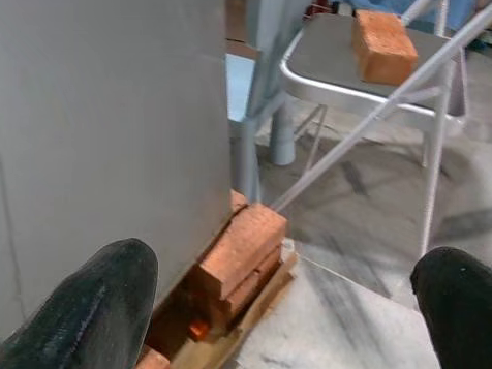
**Question:** teleop here, will the brown box seen at 255,229 fit between the pads at 20cm open? True or false?
**Answer:** true

**Question:** The brown box seen at 255,229, length end to end?
**Answer:** approx. 21.6cm

**Question:** Estimate the camera's range to the brown box seen at 255,229.
**Answer:** approx. 82.8cm

